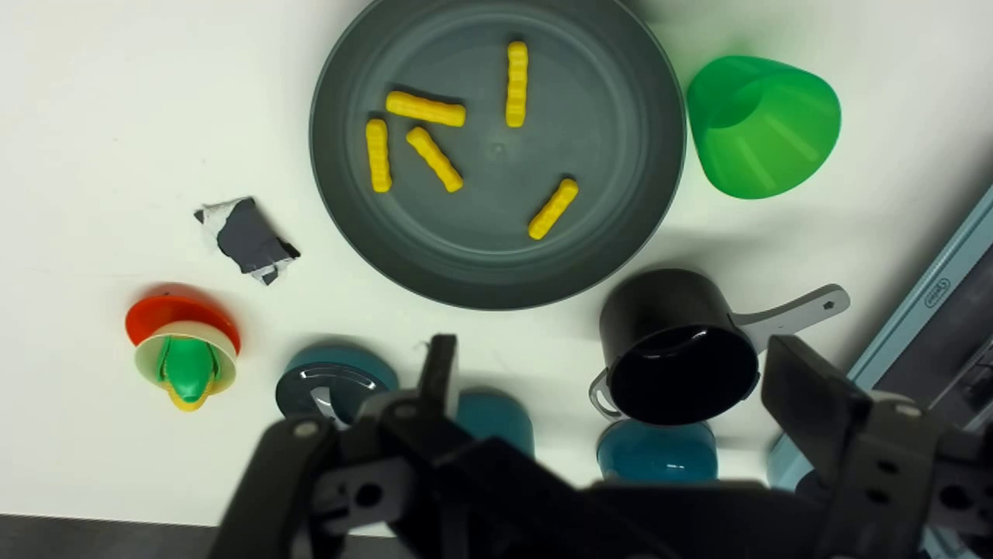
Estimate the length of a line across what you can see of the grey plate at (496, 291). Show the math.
Actual size ≈ 25.4 cm
Opposite edges: (310, 155), (685, 155)
Size in pixels = 685 − 310 = 375 px
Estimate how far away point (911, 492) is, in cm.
8.6
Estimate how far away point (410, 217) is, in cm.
44.4
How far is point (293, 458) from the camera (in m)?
0.100
